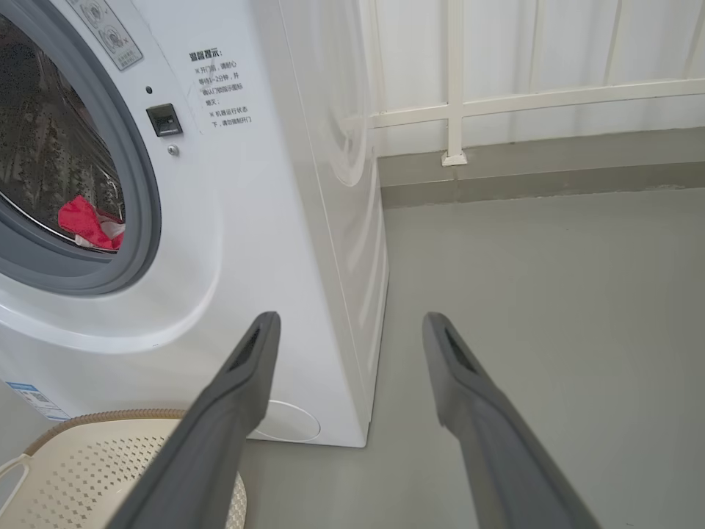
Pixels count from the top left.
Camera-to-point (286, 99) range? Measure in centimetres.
24.4 cm
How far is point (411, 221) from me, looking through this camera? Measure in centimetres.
97.6 cm
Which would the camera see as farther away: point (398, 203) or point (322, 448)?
point (398, 203)
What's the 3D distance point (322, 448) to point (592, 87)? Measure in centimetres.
110.5 cm
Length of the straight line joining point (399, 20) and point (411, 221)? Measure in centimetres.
52.1 cm
